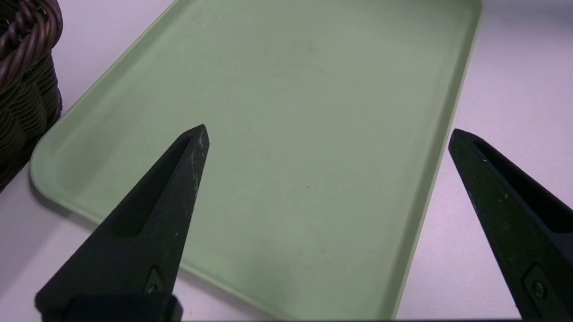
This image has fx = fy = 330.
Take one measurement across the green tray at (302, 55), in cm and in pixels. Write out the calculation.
Physical span: about 28.0 cm
Edges: (108, 70), (437, 166)
Apparent span = sqrt((437 - 108)^2 + (166 - 70)^2) = 343 px
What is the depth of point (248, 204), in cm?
23.8
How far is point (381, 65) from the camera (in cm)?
30.7
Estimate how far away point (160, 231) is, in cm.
7.9
